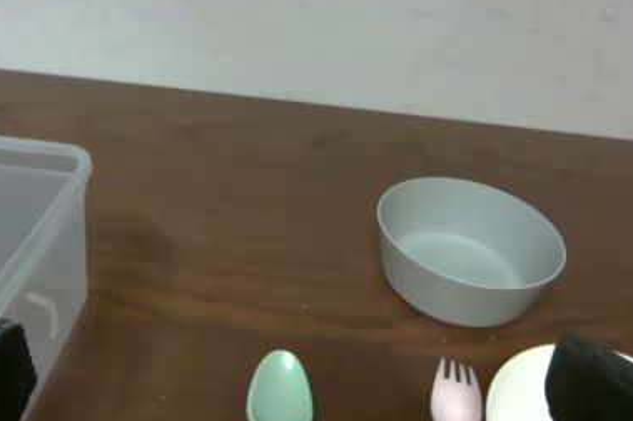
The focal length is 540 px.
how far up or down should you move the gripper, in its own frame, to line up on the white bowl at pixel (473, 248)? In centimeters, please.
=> 14.7 down
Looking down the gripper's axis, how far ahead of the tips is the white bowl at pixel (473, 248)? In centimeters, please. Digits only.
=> 27.3
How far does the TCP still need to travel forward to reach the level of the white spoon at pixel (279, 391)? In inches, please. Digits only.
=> 5.2
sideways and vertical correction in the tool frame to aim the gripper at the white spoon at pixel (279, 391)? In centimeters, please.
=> 0.1 left, then 14.5 down
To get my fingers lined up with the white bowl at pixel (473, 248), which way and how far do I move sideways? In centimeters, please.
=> 14.2 right
